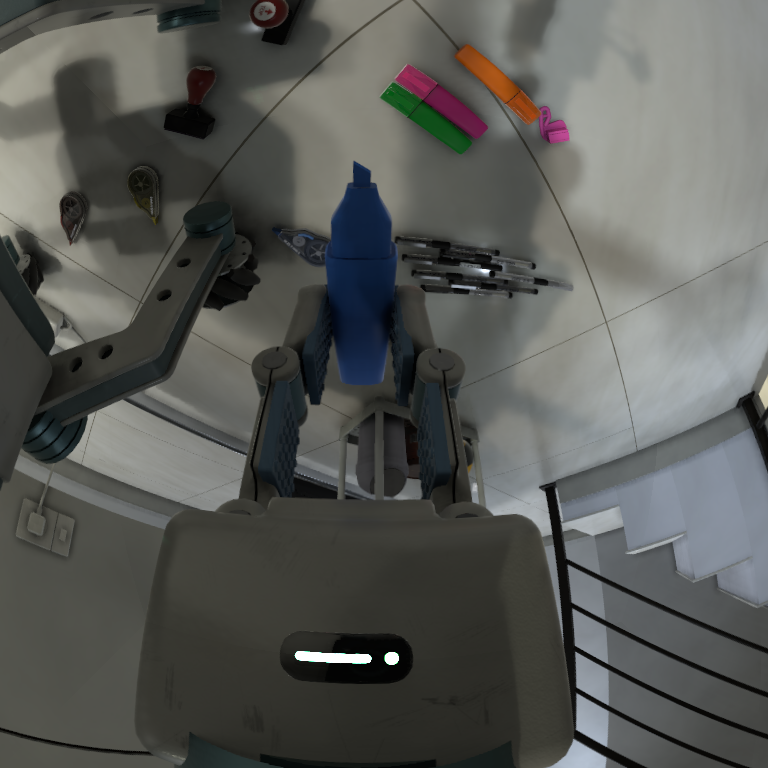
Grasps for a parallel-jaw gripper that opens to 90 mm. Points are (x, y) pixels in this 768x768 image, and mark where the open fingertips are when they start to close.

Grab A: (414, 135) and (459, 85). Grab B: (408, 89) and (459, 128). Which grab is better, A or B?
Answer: A

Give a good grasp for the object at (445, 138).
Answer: [[414, 132], [456, 86]]

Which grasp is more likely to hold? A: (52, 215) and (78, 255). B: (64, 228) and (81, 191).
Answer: B

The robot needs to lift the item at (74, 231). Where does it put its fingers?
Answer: [[57, 205], [86, 227]]

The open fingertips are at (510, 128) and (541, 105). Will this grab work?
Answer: No

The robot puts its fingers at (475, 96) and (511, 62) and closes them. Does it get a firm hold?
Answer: Yes

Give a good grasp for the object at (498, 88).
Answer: [[481, 94], [510, 68]]

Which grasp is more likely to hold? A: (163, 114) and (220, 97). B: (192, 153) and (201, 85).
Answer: A

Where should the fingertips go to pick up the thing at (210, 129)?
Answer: [[184, 95], [213, 103]]

